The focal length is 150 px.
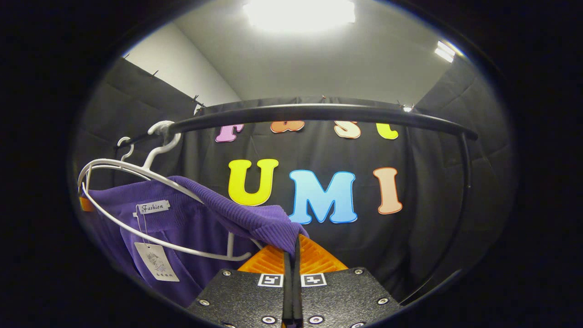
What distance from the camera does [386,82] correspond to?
185.9 cm

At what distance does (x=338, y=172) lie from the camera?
75.4cm

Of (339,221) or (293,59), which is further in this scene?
(293,59)

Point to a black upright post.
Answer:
(465, 183)

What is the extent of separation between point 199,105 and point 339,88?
229.2 cm

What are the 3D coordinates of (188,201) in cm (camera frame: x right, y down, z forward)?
(-13.1, 5.3, 14.6)

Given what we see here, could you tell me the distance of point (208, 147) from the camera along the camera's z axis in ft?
3.231

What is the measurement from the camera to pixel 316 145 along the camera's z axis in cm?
85.2

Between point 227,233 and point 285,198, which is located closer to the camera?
point 227,233

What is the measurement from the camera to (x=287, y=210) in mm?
706

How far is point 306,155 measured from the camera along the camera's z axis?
2.736 ft

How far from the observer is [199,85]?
61.04 inches

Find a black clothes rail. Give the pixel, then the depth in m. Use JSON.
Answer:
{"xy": [318, 114], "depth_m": 0.138}

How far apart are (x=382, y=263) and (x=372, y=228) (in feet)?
0.979

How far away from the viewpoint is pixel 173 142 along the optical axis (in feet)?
0.533

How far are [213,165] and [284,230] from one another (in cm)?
96.2

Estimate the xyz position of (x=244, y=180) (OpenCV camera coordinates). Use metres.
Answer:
(-0.278, 0.106, 0.829)

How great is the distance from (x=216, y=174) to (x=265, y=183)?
0.361 metres

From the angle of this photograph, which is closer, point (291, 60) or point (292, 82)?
point (291, 60)
